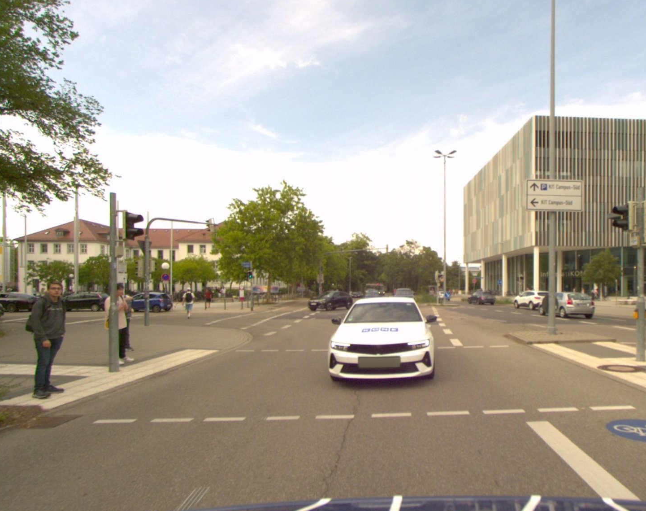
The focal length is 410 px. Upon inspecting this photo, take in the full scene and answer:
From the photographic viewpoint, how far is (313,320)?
74.7ft

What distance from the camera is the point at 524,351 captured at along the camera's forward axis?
9627 mm

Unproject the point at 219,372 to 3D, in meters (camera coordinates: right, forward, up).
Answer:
(-2.11, 9.14, -2.53)

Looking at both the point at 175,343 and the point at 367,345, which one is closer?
the point at 367,345

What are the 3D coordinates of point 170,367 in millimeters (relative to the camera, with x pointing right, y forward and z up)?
(-3322, 9861, -2561)

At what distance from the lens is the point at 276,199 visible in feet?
148

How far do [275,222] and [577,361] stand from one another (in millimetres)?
33178

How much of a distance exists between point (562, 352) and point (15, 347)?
14540 mm

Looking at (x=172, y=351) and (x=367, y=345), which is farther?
(x=172, y=351)

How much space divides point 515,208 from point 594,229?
42.8 feet

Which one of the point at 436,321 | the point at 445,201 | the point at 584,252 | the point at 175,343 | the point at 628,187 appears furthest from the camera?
the point at 584,252

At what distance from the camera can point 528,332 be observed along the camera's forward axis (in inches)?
523

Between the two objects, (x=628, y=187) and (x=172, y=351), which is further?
(x=628, y=187)

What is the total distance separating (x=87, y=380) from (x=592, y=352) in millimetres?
10872

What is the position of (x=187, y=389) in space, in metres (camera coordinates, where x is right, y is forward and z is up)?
(-2.32, 7.67, -2.40)

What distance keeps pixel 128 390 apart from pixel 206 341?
688 cm

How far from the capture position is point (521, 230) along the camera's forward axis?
6308cm

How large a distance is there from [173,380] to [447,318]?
15632mm

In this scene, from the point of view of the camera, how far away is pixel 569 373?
22.4ft

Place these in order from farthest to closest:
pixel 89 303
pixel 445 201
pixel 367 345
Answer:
pixel 445 201 → pixel 89 303 → pixel 367 345

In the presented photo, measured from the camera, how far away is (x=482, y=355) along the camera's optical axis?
9.39m

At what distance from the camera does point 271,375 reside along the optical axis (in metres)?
8.51

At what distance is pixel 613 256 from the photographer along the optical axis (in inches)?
1615
